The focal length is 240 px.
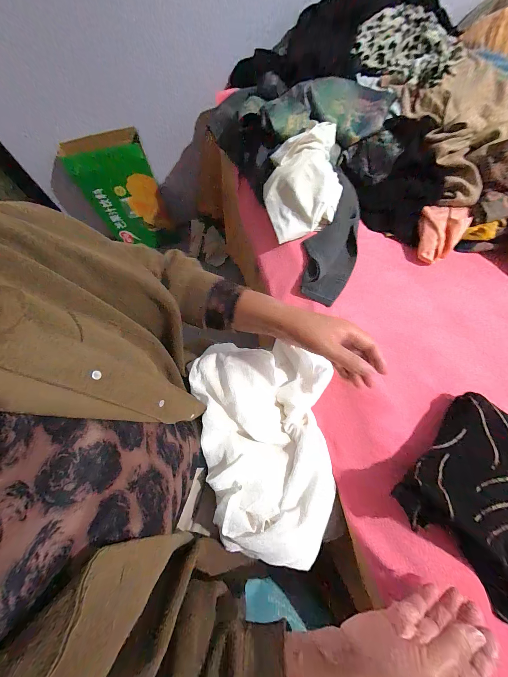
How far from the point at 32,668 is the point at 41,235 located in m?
0.285

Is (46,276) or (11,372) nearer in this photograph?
(11,372)

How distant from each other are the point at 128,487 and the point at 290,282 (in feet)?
1.478

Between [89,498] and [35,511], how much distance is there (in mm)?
33

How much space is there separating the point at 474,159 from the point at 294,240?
391 millimetres

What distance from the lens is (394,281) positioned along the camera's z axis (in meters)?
0.498

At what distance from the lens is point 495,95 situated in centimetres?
57.1

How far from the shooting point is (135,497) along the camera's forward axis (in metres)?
0.228

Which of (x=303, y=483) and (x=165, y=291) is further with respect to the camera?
(x=303, y=483)

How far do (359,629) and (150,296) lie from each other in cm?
43.8

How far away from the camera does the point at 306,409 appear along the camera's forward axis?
434mm

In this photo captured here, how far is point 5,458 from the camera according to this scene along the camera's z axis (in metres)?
0.156

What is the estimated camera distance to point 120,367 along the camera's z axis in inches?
9.53

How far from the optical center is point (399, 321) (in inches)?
18.40

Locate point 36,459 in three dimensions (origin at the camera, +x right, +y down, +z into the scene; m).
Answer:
(-0.154, 0.085, 0.173)

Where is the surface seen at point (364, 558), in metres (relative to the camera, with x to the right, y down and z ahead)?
(0.160, 0.320, 0.356)

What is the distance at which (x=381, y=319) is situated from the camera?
18.29 inches

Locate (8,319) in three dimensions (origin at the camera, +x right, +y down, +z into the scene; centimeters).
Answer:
(-17.0, -1.3, 17.0)

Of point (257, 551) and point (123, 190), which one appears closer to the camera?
point (257, 551)

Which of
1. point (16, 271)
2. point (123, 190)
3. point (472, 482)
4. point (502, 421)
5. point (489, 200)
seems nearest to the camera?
point (16, 271)

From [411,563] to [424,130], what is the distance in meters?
0.834

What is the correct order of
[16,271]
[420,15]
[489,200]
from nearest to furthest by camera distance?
[16,271] < [489,200] < [420,15]

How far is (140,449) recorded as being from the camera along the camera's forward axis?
25.0 centimetres
